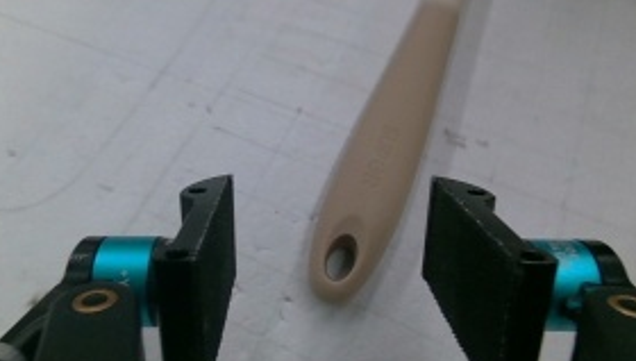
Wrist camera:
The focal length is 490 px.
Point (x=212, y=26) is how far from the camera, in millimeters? The camera is 202 millimeters from point (x=212, y=26).
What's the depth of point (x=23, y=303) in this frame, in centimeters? The camera is 14.1 centimeters from point (x=23, y=303).
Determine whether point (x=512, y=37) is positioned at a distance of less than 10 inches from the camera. Yes
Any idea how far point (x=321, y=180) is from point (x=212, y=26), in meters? Roughly 0.085 meters in a straight line.
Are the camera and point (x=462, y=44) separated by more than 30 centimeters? No
